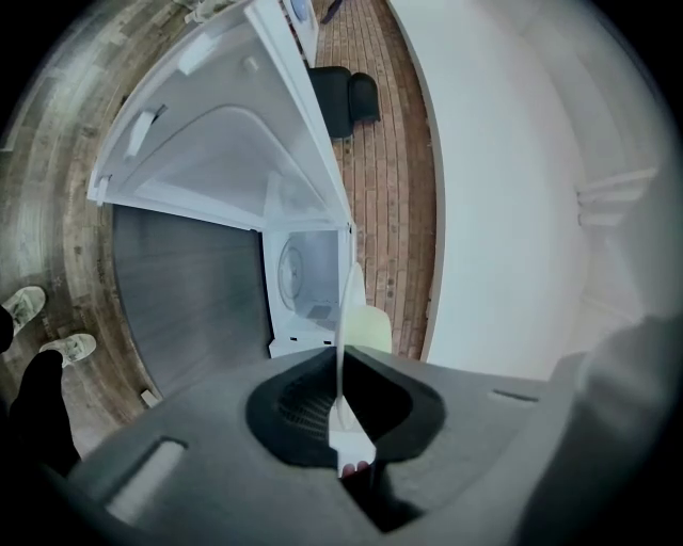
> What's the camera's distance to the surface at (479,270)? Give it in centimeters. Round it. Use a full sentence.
The distance between the lens and the surface at (479,270) is 69 centimetres.
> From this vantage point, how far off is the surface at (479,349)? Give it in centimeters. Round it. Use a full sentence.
The estimated depth of the surface at (479,349) from the camera is 77 centimetres.
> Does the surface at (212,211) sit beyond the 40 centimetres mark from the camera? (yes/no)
no
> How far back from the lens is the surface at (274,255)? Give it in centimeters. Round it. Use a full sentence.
The surface at (274,255) appears at a camera distance of 41 centimetres.
